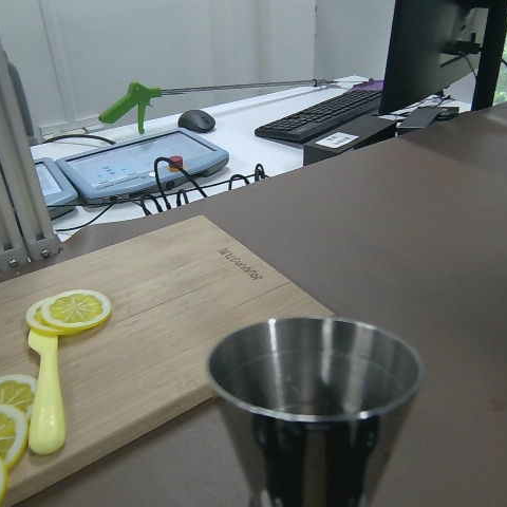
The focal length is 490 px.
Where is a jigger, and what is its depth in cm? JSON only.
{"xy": [315, 391], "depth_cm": 17.5}
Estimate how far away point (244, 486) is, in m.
0.315
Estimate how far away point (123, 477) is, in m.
0.322
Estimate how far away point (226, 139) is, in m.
1.156
